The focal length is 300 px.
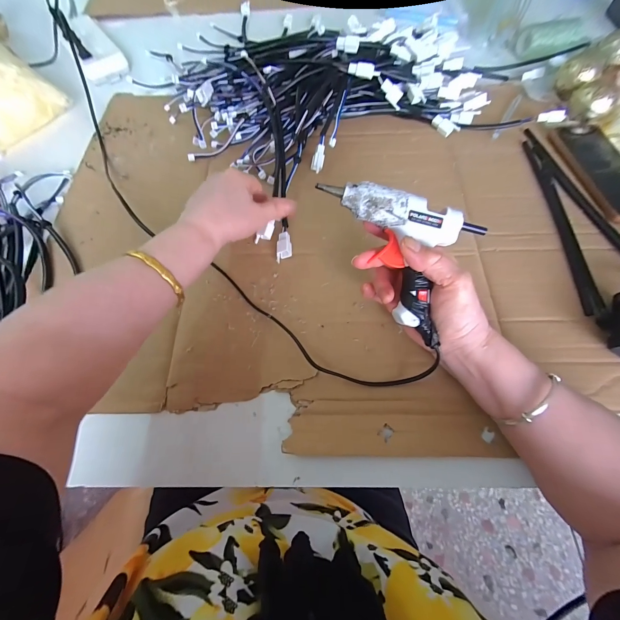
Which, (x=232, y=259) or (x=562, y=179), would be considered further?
(x=562, y=179)

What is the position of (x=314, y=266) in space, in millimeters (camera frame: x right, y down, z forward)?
(5, -51, 356)

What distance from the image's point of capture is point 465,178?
41.5cm

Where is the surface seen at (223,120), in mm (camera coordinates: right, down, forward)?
(-125, -273, 436)

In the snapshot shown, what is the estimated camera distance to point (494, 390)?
250 mm

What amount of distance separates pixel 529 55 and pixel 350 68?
1.238ft

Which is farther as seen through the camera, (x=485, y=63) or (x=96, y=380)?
(x=485, y=63)

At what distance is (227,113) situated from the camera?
434 mm

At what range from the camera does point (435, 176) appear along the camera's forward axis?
16.51 inches

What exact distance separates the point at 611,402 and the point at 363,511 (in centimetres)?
28.3

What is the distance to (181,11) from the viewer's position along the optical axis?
0.650 metres

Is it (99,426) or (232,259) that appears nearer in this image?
(99,426)

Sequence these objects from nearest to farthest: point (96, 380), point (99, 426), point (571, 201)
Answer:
point (96, 380) → point (99, 426) → point (571, 201)

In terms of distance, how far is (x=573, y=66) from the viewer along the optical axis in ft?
1.496

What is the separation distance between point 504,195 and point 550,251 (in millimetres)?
94

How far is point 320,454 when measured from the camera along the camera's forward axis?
0.906 ft

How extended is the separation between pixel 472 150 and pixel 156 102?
20.05 inches

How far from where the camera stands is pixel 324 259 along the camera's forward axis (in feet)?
1.181

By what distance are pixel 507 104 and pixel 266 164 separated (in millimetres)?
397

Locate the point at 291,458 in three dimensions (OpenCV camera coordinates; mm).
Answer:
(-17, 135, 273)

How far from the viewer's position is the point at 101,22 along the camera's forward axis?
65.2 centimetres

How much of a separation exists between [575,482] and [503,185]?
0.348 m

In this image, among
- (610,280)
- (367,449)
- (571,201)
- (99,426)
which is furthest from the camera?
(571,201)
